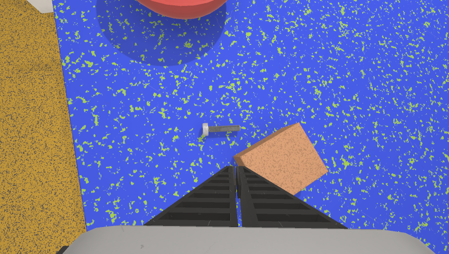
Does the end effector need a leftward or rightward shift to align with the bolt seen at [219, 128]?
left

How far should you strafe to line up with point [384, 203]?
right 0.206 metres

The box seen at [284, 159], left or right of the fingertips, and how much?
right 0.054 metres

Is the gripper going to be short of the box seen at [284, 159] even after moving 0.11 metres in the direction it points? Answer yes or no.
no

